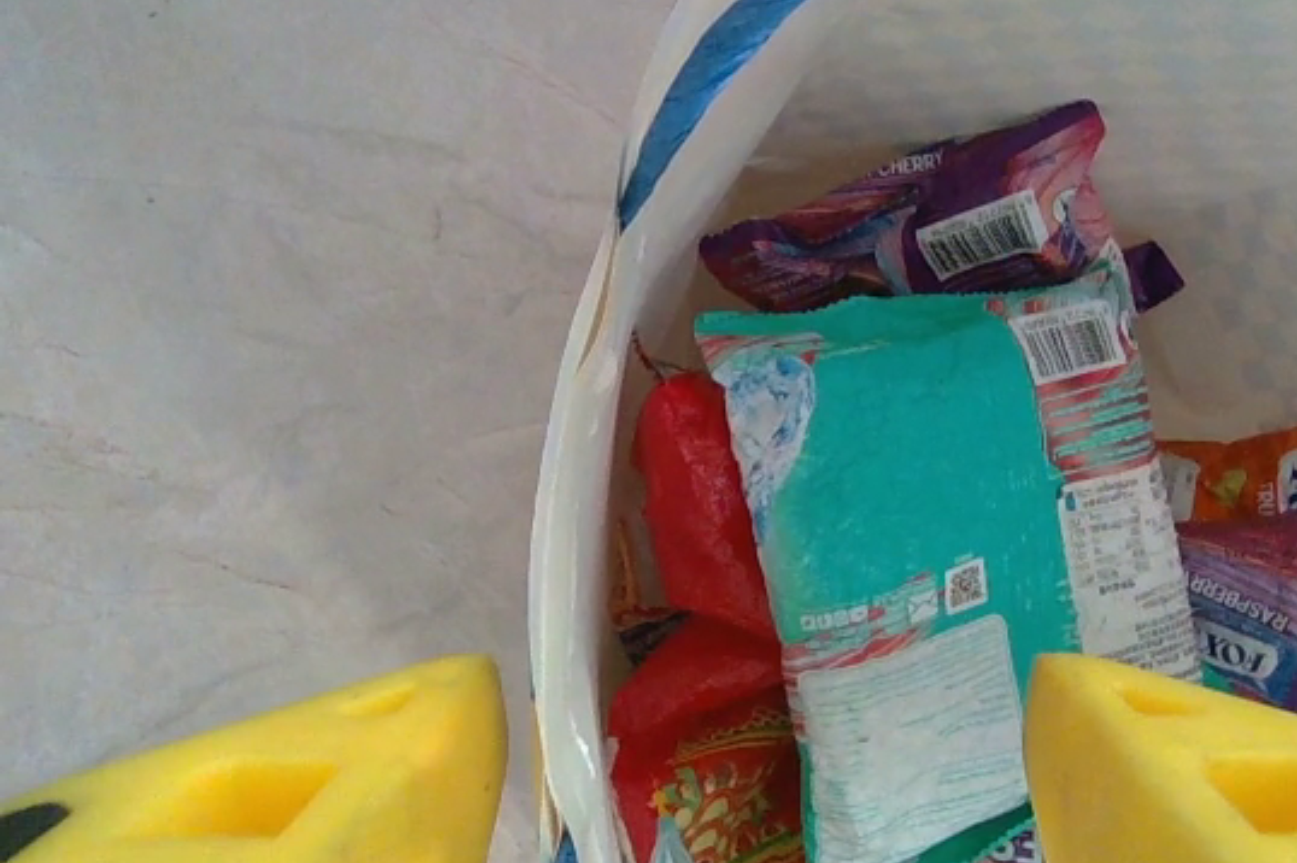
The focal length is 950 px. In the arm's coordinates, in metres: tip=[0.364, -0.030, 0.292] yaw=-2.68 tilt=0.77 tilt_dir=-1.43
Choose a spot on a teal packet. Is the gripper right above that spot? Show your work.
Teal packet: at (917, 586)
Where the gripper would land: (546, 633)
Gap right in the image ≈ 0.075 m
Gap up in the image ≈ 0.014 m
Image right, in the arm's axes = (cos(yaw), sin(yaw)) = (cos(-2.68), sin(-2.68)) = (-0.895, -0.445)
Image up, in the arm's axes = (-sin(yaw), cos(yaw)) = (0.445, -0.895)
Move = gap right · image right + gap up · image up = 0.075 · (-0.895, -0.445) + 0.014 · (0.445, -0.895) = (-0.061, -0.046) m
Target = tip + move = (0.364, -0.030) + (-0.061, -0.046) = (0.303, -0.076) m
Distance to move = √((-0.061)² + (-0.046)²) = 0.076 m
Lined up (within 0.02 m)? 0.076 ≥ 0.02, so no
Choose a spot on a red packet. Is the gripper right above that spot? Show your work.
Red packet: at (700, 490)
Where the gripper would land: (546, 633)
Gap right in the image ≈ 0.024 m
Gap up in the image ≈ 0.037 m
Image right, in the arm's axes = (cos(yaw), sin(yaw)) = (cos(-2.68), sin(-2.68)) = (-0.895, -0.445)
Image up, in the arm's axes = (-sin(yaw), cos(yaw)) = (0.445, -0.895)
Move = gap right · image right + gap up · image up = 0.024 · (-0.895, -0.445) + 0.037 · (0.445, -0.895) = (-0.005, -0.044) m
Target = tip + move = (0.364, -0.030) + (-0.005, -0.044) = (0.359, -0.074) m
Distance to move = √((-0.005)² + (-0.044)²) = 0.044 m
Lined up (within 0.02 m)? 0.044 ≥ 0.02, so no
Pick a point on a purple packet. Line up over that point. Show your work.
Purple packet: at (917, 225)
Where the gripper would land: (546, 633)
Gap right in the image ≈ 0.092 m
Gap up in the image ≈ 0.118 m
Image right, in the arm's axes = (cos(yaw), sin(yaw)) = (cos(-2.68), sin(-2.68)) = (-0.895, -0.445)
Image up, in the arm's axes = (-sin(yaw), cos(yaw)) = (0.445, -0.895)
Move = gap right · image right + gap up · image up = 0.092 · (-0.895, -0.445) + 0.118 · (0.445, -0.895) = (-0.030, -0.147) m
Target = tip + move = (0.364, -0.030) + (-0.030, -0.147) = (0.334, -0.177) m
Distance to move = √((-0.030)² + (-0.147)²) = 0.150 m
Lined up before the move (within 0.02 m)? 0.150 ≥ 0.02, so no
